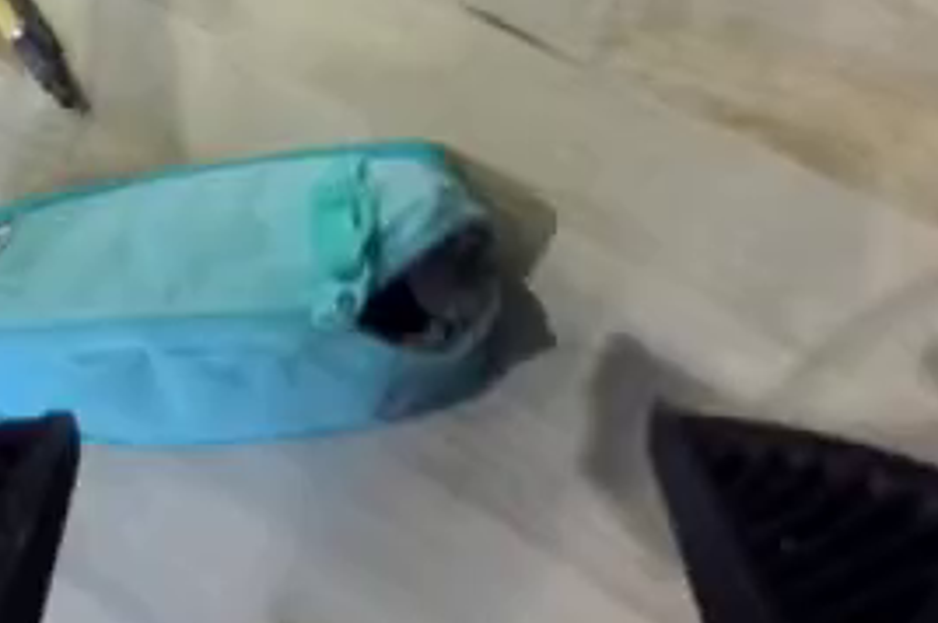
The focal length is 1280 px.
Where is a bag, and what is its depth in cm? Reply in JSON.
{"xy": [229, 299], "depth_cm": 33.9}
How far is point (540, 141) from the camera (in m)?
0.386
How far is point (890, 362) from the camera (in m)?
0.343
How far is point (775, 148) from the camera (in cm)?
35.4
